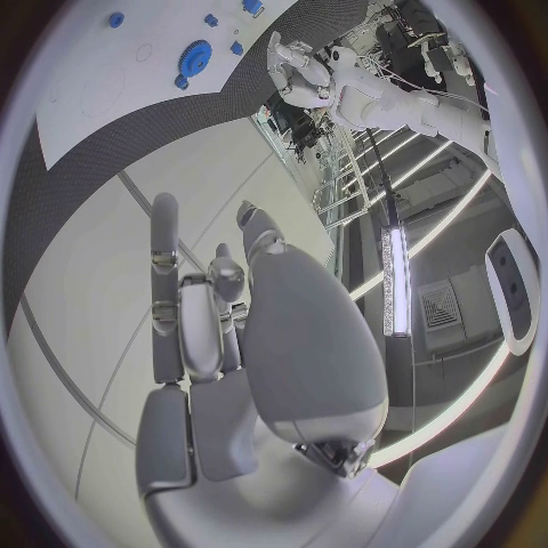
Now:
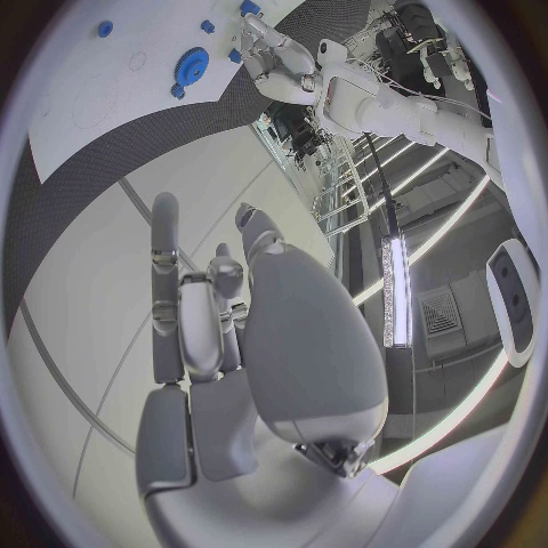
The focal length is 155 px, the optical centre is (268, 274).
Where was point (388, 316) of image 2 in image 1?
[388, 309]
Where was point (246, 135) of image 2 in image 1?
[246, 127]
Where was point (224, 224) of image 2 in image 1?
[225, 216]
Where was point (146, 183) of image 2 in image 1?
[148, 174]
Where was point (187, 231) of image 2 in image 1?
[188, 223]
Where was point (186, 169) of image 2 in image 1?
[186, 162]
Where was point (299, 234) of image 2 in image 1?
[300, 226]
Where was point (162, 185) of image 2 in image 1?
[162, 178]
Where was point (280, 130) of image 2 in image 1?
[280, 123]
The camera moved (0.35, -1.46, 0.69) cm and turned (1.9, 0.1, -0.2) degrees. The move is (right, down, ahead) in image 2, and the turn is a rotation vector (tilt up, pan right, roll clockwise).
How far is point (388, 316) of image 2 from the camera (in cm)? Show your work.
Match in image 1: (388, 309)
Lens distortion: too large to triangulate
Depth by eye ~ 47.2 cm
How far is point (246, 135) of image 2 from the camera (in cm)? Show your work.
Match in image 1: (246, 127)
Lens distortion: too large to triangulate
Depth by eye ~ 121.9 cm
